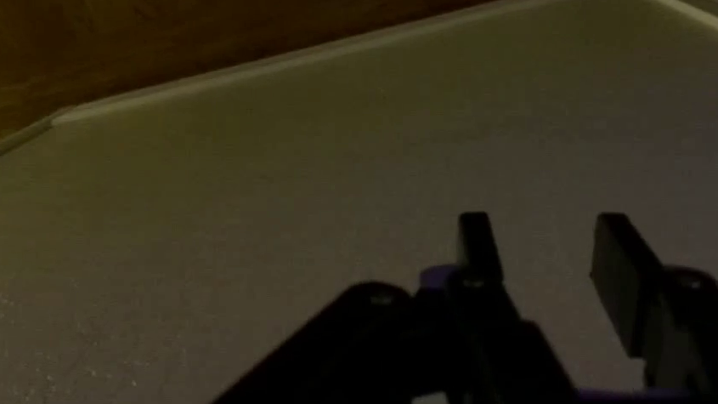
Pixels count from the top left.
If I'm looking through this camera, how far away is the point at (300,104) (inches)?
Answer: 39.2 in
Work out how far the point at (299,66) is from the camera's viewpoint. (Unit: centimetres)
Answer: 128.5 cm
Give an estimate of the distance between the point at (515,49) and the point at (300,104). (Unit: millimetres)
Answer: 345 mm
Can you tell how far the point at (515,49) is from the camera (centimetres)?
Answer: 93.7 cm
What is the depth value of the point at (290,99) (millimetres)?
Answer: 1040 mm
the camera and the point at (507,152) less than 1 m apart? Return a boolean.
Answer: True
